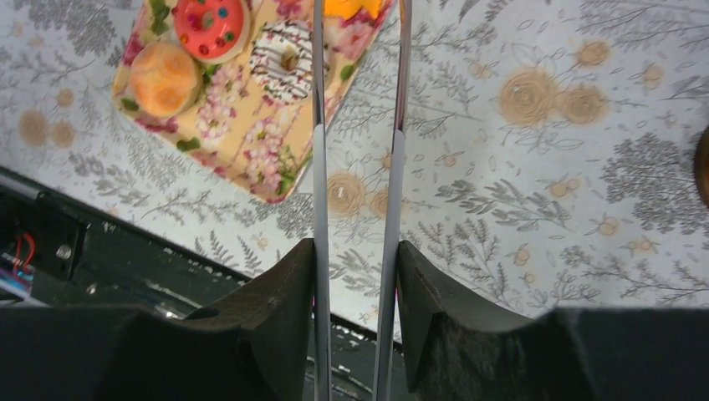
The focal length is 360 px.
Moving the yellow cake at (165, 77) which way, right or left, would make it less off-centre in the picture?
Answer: Right
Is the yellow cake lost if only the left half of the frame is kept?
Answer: No
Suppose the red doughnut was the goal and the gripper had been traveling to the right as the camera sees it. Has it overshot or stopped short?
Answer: Overshot
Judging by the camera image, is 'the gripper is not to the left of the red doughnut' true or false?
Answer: True
